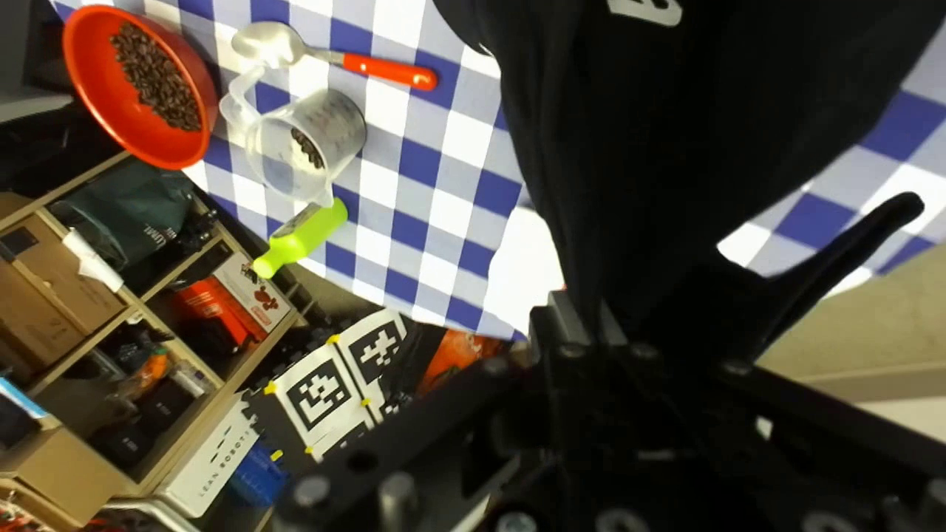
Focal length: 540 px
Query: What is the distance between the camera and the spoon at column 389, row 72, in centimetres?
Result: Approximately 46.0 cm.
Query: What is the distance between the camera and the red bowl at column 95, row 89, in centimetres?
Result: Approximately 55.8 cm.
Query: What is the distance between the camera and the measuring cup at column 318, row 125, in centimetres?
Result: Approximately 45.4 cm.
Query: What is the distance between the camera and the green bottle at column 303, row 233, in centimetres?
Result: Approximately 53.4 cm.
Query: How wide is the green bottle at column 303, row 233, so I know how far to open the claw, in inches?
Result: Approximately 1.5 in.
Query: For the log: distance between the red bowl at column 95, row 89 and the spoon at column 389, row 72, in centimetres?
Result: Approximately 33.2 cm.
